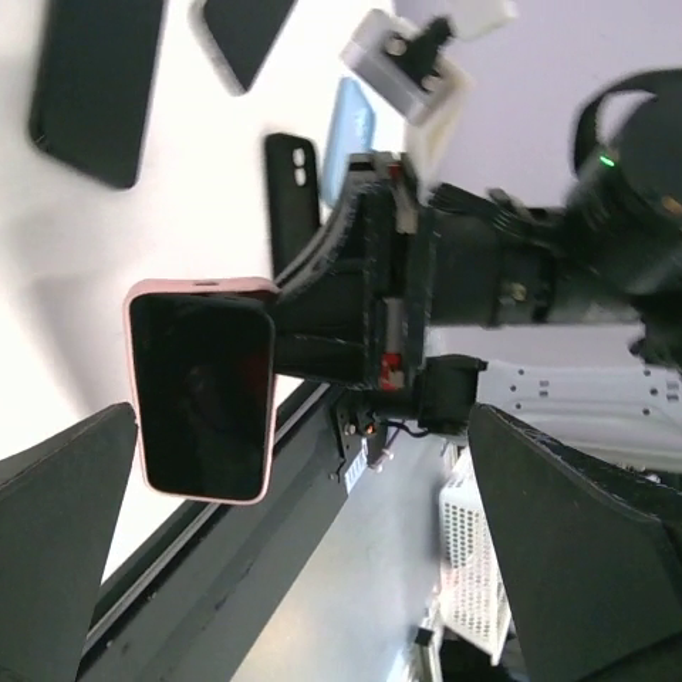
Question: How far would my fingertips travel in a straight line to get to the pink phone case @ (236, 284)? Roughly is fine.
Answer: Approximately 13 centimetres

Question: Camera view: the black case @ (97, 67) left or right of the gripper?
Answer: Left

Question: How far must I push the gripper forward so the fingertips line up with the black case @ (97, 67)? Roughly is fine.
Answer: Approximately 24 centimetres

